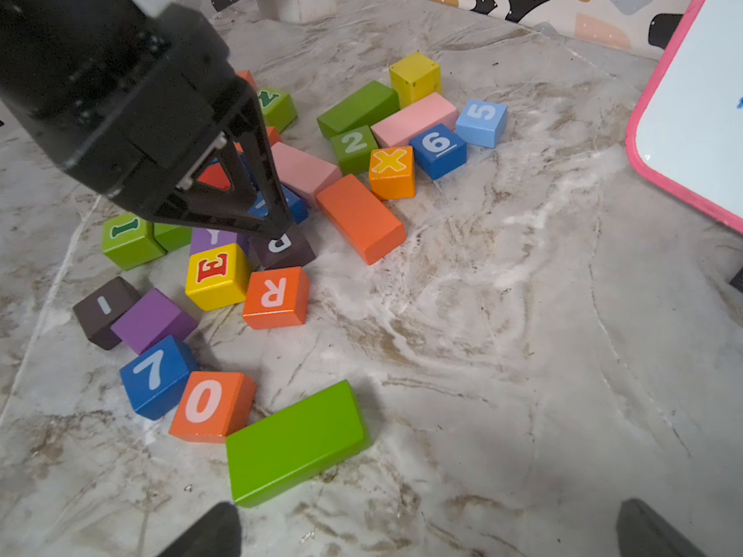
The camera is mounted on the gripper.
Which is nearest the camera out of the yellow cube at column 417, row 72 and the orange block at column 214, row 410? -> The orange block, by the look of it.
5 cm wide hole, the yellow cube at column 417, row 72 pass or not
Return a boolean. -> True
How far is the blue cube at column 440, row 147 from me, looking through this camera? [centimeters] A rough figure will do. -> 26 cm from the camera.
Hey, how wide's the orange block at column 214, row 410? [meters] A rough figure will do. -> The orange block at column 214, row 410: about 0.03 m.
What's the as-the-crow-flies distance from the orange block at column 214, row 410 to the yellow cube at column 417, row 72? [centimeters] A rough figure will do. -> I'd say 25 cm.
